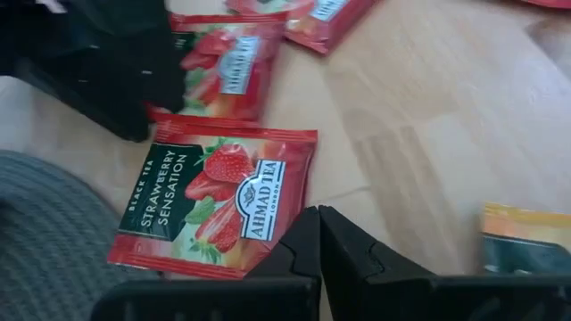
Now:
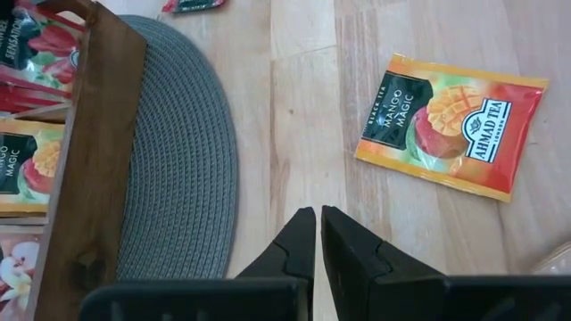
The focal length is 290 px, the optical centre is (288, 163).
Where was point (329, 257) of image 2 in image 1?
on the gripper
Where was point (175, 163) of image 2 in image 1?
out of view
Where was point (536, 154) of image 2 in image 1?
out of view
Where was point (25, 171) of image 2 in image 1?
out of view
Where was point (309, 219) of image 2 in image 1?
on the gripper
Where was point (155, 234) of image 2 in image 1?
out of view
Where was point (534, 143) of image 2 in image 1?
out of view
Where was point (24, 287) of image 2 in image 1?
out of view
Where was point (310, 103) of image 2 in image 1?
hidden
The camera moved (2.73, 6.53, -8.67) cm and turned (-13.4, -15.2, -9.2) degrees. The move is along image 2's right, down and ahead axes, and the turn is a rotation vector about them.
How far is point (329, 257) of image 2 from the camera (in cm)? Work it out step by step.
Same point in image 1: it moves with the camera, so can't triangulate
Depth by eye ~ 9.1 cm
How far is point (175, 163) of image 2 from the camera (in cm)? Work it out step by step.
Same point in image 1: out of view, so can't triangulate
Depth by eye ~ 21.2 cm
